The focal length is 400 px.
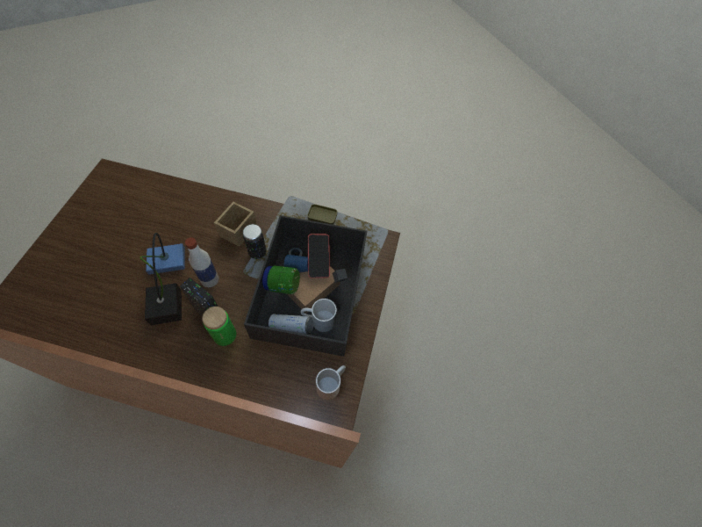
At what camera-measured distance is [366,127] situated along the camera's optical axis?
2661mm

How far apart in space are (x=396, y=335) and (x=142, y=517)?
1.251m

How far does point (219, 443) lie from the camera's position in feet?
5.440

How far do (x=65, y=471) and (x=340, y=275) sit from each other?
137.0 centimetres

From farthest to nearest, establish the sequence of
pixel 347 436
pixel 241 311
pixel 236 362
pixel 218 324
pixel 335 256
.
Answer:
pixel 335 256 → pixel 241 311 → pixel 236 362 → pixel 218 324 → pixel 347 436

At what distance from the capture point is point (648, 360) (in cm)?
195.9

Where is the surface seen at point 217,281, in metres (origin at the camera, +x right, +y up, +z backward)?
(-0.447, -0.060, -1.342)

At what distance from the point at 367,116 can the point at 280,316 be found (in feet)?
6.267

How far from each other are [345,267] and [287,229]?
0.799 feet

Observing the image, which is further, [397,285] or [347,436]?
[397,285]

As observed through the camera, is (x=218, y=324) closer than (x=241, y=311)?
Yes

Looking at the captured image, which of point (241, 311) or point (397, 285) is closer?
point (241, 311)

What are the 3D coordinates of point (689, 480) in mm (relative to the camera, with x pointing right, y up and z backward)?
(1433, -916, -1700)

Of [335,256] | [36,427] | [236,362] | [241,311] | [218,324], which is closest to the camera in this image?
[218,324]

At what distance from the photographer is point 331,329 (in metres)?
1.286

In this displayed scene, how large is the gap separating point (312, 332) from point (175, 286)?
45.9 cm

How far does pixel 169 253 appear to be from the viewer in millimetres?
1363

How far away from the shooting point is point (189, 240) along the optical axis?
1.156 m

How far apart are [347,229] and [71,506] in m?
1.481

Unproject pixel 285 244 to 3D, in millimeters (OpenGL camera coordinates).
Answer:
(-234, 68, -1436)

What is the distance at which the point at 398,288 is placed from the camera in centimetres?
207.3

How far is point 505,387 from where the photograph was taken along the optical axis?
1.849m

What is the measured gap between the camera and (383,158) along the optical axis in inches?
99.62
